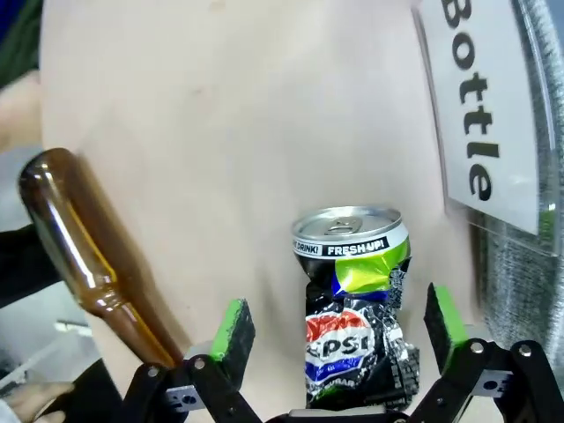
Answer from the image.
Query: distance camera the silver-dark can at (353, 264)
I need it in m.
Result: Around 0.129 m
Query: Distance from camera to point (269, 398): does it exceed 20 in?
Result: Nope
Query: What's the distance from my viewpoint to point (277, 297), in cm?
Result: Around 20.2 cm
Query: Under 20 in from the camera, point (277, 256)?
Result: Yep
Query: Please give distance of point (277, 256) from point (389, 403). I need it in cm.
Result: Around 11.3 cm
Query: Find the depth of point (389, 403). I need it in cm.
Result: Around 15.7 cm
